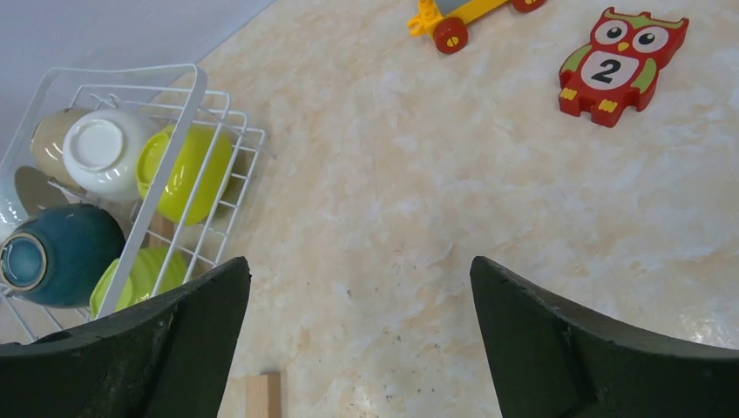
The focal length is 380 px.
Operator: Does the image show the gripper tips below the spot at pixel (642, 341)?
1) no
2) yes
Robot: 1
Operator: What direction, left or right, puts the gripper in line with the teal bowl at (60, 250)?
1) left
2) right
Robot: 1
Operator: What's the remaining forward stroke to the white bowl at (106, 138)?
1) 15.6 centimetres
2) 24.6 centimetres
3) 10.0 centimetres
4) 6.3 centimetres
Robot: 2
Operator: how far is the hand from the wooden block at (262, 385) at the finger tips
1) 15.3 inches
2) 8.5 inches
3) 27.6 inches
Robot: 2
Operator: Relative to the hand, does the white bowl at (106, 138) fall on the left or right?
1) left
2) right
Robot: 1
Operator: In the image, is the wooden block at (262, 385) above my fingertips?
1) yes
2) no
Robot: 2
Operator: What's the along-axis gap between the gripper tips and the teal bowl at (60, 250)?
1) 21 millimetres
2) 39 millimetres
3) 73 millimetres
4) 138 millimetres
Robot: 4
